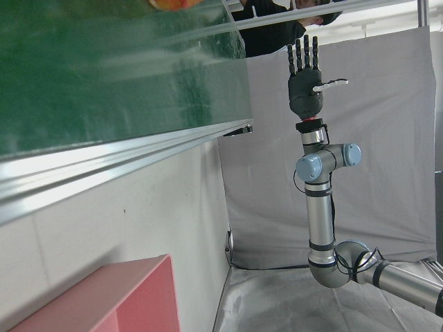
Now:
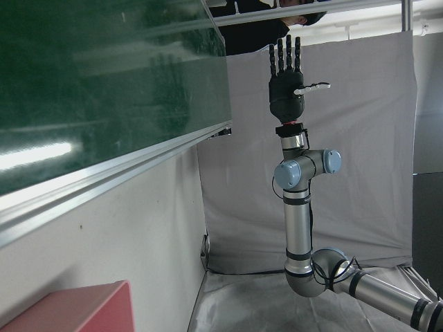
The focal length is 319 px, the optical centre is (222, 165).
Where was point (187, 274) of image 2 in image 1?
[213, 267]
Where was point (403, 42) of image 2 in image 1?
[419, 38]
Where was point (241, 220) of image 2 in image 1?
[263, 217]
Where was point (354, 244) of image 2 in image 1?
[376, 239]
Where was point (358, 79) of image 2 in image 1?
[376, 76]
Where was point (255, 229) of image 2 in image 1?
[277, 225]
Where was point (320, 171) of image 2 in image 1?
[341, 164]
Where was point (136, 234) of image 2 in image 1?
[168, 223]
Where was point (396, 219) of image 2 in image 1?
[419, 213]
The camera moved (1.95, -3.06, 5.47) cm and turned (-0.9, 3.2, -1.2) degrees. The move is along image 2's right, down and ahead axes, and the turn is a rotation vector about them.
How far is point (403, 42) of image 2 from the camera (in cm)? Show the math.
In image 1: (419, 38)
Lens distortion: small
With the camera's turn undone = (419, 38) rotated by (0.9, -3.2, 1.2) degrees = (399, 40)
Parallax in x = 399 - 403 = -4 px, too small to triangulate
Depth by eye ≈ 127.5 cm
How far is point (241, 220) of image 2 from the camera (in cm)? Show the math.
In image 1: (263, 217)
Lens distortion: small
With the camera's turn undone = (263, 217) rotated by (0.9, -3.2, 1.2) degrees = (244, 212)
Parallax in y = 212 - 220 = -8 px, too small to triangulate
Depth by eye ≈ 151.3 cm
